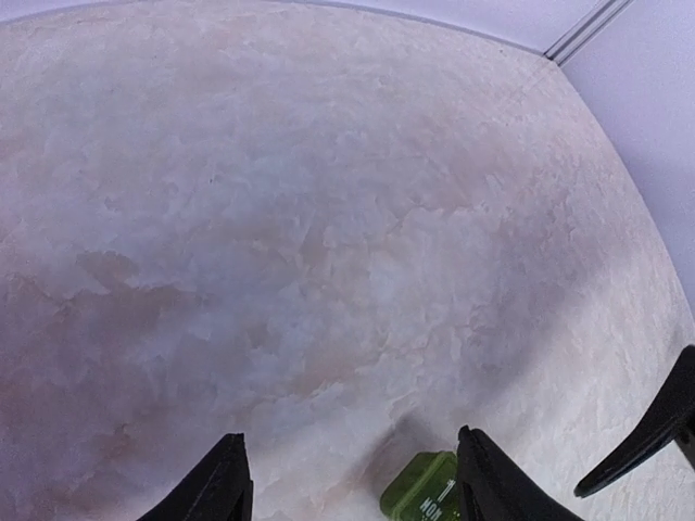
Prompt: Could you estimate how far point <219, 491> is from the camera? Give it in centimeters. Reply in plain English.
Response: Looking through the camera, point <219, 491> is about 7.1 centimeters away.

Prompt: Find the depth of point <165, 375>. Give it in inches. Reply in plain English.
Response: The range from the camera to point <165, 375> is 5.4 inches.

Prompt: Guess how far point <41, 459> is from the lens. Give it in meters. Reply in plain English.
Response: Seen from the camera, point <41, 459> lies at a depth of 0.100 meters.

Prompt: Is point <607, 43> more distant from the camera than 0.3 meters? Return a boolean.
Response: true

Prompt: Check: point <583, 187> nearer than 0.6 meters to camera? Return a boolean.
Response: true

